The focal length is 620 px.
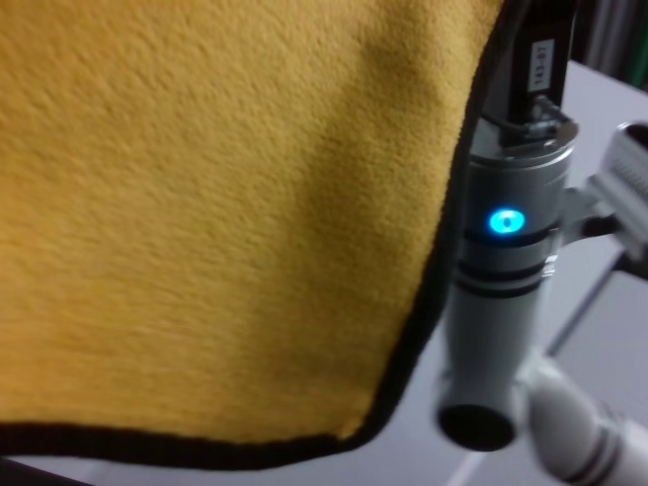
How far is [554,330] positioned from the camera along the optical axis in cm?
87.5

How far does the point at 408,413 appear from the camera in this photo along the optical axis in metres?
0.835

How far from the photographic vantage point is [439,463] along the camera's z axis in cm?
82.0

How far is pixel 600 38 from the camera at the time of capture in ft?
4.712

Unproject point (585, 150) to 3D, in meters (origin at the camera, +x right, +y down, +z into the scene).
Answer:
(0.411, -0.146, 0.953)

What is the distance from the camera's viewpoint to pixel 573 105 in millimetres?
976

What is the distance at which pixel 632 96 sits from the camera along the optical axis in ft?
3.227

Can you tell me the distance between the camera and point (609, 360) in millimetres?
1217

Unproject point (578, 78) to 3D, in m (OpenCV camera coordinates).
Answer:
(0.417, -0.267, 0.994)

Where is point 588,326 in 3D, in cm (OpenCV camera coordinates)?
(53.9, 16.1, 123.6)

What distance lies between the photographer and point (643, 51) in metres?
1.454

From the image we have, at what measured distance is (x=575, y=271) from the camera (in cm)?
90.4

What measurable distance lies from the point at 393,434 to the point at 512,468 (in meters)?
0.231
